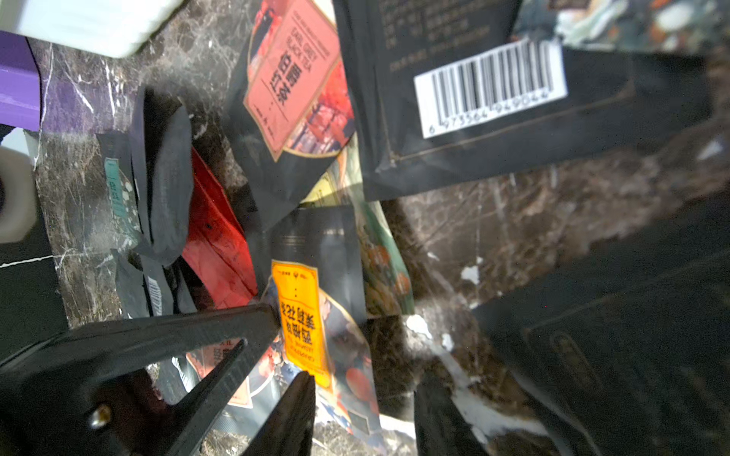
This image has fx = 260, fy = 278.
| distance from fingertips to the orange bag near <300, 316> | 3.7 cm |
